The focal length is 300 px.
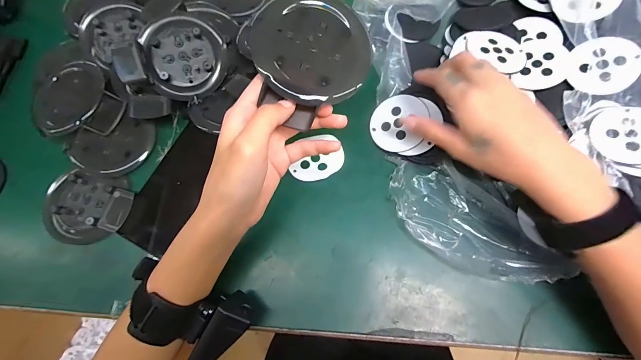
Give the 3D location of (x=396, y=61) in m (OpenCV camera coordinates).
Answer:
(0.088, -0.137, 0.343)

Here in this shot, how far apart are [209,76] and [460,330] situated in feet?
1.17

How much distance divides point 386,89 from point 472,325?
10.03 inches

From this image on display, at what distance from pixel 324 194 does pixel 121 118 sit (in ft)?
0.79

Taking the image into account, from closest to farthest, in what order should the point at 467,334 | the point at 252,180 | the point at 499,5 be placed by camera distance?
the point at 252,180 < the point at 467,334 < the point at 499,5

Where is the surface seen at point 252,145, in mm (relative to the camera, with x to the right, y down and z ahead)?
(-44, -23, 197)

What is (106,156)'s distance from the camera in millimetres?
333

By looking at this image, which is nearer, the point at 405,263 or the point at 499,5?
the point at 405,263

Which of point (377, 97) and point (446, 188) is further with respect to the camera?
point (377, 97)

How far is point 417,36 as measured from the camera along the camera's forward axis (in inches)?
14.40

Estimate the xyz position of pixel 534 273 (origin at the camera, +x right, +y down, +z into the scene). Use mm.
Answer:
(200, 87, 276)

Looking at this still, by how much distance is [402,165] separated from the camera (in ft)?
1.02

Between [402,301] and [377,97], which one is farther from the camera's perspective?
[377,97]

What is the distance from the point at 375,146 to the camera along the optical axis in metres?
0.33

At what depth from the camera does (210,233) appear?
216 millimetres

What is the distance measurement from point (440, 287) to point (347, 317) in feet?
0.31

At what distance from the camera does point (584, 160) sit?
0.22 m

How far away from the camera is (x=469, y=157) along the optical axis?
0.797 feet

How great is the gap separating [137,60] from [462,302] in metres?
0.39

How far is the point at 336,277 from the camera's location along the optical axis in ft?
0.98

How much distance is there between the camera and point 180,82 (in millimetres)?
324

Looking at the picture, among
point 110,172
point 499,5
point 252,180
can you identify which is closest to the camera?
point 252,180

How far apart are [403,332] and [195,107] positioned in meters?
0.31
